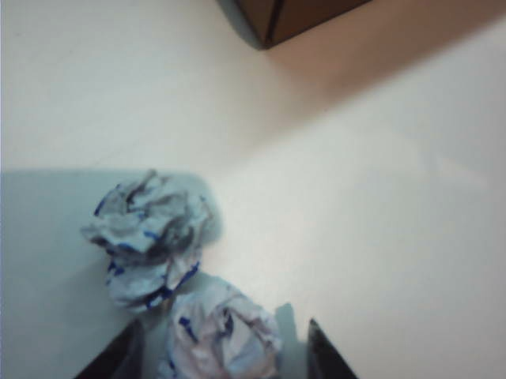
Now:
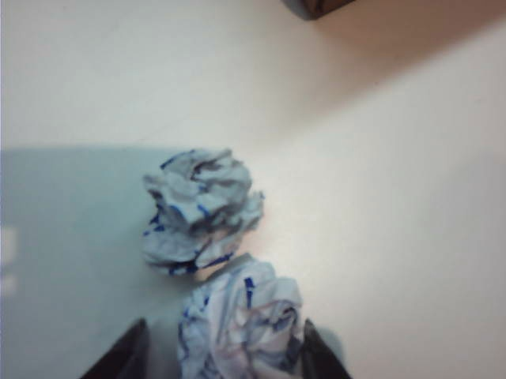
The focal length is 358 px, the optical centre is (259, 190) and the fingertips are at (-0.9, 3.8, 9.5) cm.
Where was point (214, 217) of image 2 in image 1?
[165, 236]
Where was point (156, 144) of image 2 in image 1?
[110, 167]
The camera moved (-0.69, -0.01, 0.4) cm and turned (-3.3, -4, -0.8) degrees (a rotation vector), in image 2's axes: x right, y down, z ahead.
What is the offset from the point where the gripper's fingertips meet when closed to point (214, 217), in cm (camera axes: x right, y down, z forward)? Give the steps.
In image 1: (165, 236)
Lens distortion: small
Without the rotation = (165, 236) rotated by (3.3, 4, 0.8) degrees = (191, 213)
Disparity in x = 191 - 214 = -23 px
Pixels from centre = 191 - 259 = -68 px
Depth = (focal length * move right - pixels from centre * move ahead) / disparity = (358 * (-0.69) - (-68) * 0.4) / (-23) = (-247.02 - (-27.2)) / (-23) = -219.82 / (-23) = 9.6 cm
Right of the camera = (x - centre x) * depth / focal length = (214 - 259) * 9.6 / 358 = -1.2 cm
Down from the camera = (y - centre y) * depth / focal length = (217 - 190) * 9.6 / 358 = 0.7 cm
From the fingertips = (right, down, depth) - fingertips = (-1.2, 0.7, 9.6) - (-0.9, 3.8, 9.5) = (-0.3, -3.1, 0.1) cm
Is that point where the fingertips would close? no
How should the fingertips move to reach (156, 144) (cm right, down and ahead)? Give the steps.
In image 1: (110, 167)
Lens distortion: small
Without the rotation = (110, 167) rotated by (3.3, 4, 0.8) degrees = (138, 145)
Disparity in x = 138 - 156 = -18 px
Pixels from centre = 138 - 259 = -121 px
Depth = (focal length * move right - pixels from centre * move ahead) / disparity = (358 * (-0.69) - (-121) * 0.4) / (-18) = (-247.02 - (-48.4)) / (-18) = -198.62 / (-18) = 11.0 cm
Right of the camera = (x - centre x) * depth / focal length = (156 - 259) * 11.0 / 358 = -3.2 cm
Down from the camera = (y - centre y) * depth / focal length = (144 - 190) * 11.0 / 358 = -1.4 cm
From the fingertips = (right, down, depth) - fingertips = (-3.2, -1.4, 11.0) - (-0.9, 3.8, 9.5) = (-2.3, -5.2, 1.5) cm
Is that point where the fingertips would close? no
